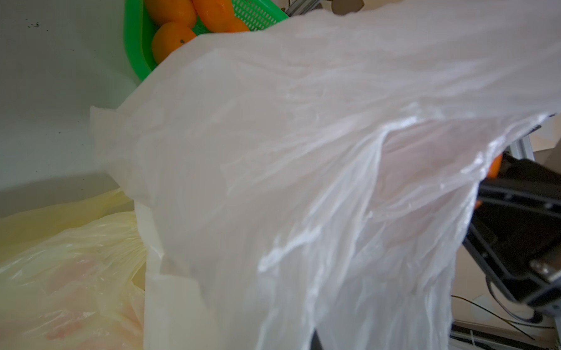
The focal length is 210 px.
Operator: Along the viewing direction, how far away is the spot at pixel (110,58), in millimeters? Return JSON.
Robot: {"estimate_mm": 301}
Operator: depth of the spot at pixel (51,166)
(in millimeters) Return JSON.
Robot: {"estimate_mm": 240}
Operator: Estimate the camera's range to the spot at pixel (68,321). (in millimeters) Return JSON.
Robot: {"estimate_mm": 148}
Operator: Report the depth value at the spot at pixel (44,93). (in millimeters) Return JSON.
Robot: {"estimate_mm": 249}
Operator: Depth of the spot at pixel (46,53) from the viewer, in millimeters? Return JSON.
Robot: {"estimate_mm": 257}
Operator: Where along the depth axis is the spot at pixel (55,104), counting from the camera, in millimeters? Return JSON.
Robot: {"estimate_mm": 253}
